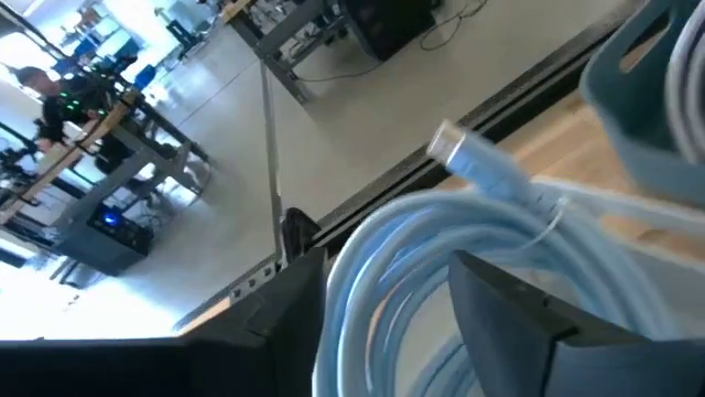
Between the point at [440, 223] and the point at [325, 159], which is further from where the shot was taken?

Of the point at [325, 159] and the point at [440, 223], the one farther from the camera is the point at [325, 159].

What's the camera depth reading for the point at [114, 203] in mm?

The scene depth at the point at [114, 203] is 3100 millimeters.

If I drew a straight line from the point at [440, 223] to the point at [277, 286], how long would it be in mm?

The 3D distance between the point at [440, 223] and the point at [277, 286] comes to 85 millimeters.

How distant is the point at [597, 146] from the point at [500, 377] in mm?

The vector from the point at [500, 377] to the point at [597, 146] has a length of 243 millimeters.

